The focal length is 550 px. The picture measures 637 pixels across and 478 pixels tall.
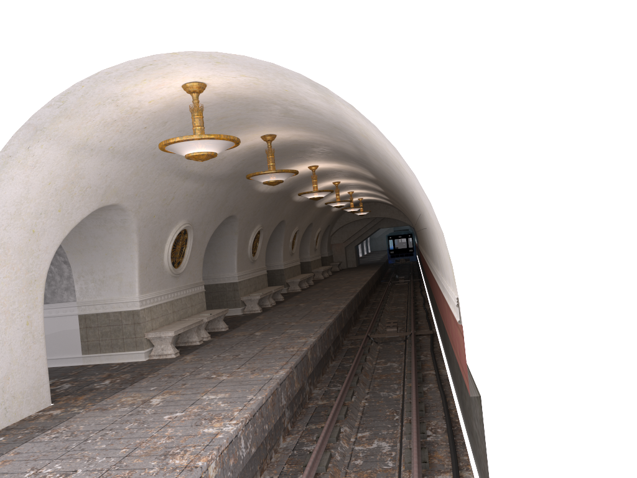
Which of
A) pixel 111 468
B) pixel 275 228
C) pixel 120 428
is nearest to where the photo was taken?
pixel 111 468

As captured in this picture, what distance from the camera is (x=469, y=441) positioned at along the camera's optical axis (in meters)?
7.41

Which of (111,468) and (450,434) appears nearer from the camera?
(111,468)

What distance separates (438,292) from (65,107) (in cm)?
716

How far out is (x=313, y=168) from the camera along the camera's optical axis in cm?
1521

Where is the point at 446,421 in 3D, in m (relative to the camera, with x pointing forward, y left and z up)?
(8.26, -1.92, -2.74)

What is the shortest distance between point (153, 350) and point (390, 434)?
483 centimetres

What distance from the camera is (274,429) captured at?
7888 mm

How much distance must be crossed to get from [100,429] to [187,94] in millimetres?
4256

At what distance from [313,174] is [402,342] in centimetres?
531

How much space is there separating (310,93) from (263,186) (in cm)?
901

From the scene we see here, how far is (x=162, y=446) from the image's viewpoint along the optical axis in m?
5.59

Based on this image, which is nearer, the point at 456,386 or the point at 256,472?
the point at 256,472

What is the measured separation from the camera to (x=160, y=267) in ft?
37.3

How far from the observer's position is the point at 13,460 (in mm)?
5617

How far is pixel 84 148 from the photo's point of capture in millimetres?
7256

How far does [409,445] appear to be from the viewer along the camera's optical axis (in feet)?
25.0

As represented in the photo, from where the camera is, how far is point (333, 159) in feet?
45.1

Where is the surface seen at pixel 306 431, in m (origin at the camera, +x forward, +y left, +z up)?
(8.64, 0.18, -3.01)

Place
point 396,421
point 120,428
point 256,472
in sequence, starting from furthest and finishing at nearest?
point 396,421 → point 256,472 → point 120,428

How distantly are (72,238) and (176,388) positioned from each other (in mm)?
4045

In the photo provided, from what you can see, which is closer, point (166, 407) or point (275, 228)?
point (166, 407)

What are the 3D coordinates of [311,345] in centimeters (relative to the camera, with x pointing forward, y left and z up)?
(1046, 12, -201)
